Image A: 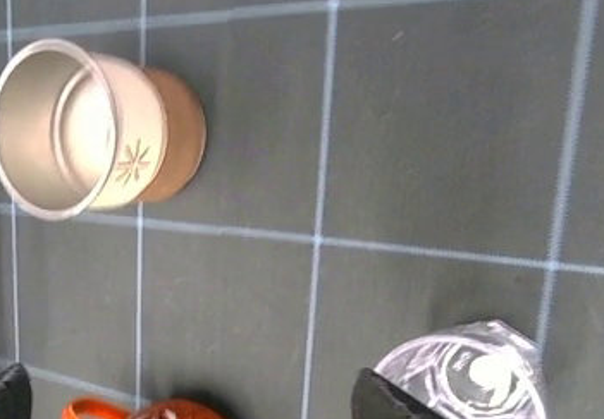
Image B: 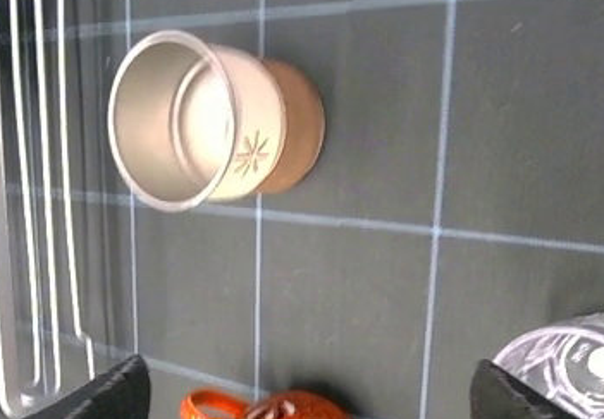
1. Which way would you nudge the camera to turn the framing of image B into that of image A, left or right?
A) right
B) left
A
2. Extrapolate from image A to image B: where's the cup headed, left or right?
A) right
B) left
A
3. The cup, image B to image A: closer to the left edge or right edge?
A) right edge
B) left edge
B
